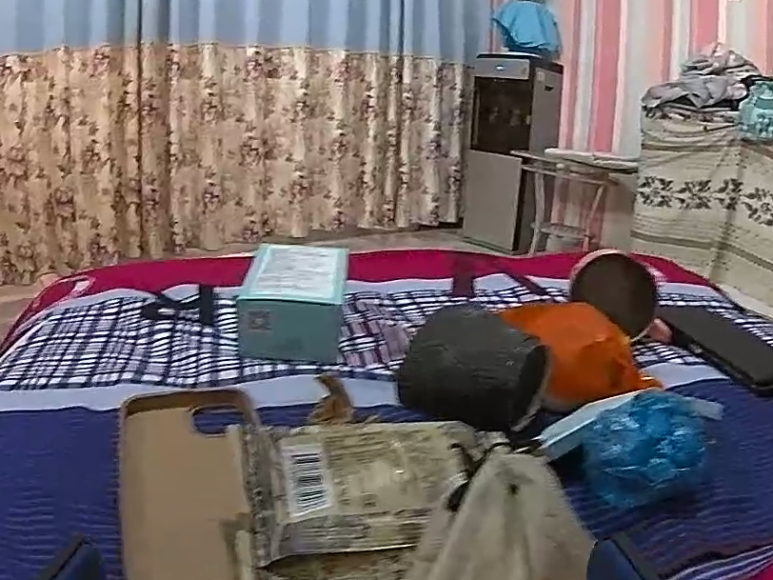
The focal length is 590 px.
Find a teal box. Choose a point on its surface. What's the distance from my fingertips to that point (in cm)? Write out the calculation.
Where the fingertips would meet: pixel (341, 532), depth: about 13.1 cm
Teal box: pixel (296, 302), depth: about 38.9 cm
Forward = object depth - fingertip depth = 38.9 - 13.1 = 25.8 cm
Right of the fingertips: about -3.1 cm
Down from the fingertips: about -8.6 cm
Straight-line distance = sqrt(forward^2 + right^2 + down^2) = sqrt(25.8^2 + (-3.1)^2 + (-8.6)^2) = 27.4 cm
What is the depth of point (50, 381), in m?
0.352
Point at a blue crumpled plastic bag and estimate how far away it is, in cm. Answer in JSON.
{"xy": [644, 450], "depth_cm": 25.5}
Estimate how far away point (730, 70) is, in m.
1.663
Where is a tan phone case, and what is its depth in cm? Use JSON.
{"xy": [177, 497], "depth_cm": 26.3}
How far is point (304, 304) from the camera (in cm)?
38.9
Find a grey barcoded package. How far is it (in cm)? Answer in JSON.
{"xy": [344, 507], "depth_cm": 23.6}
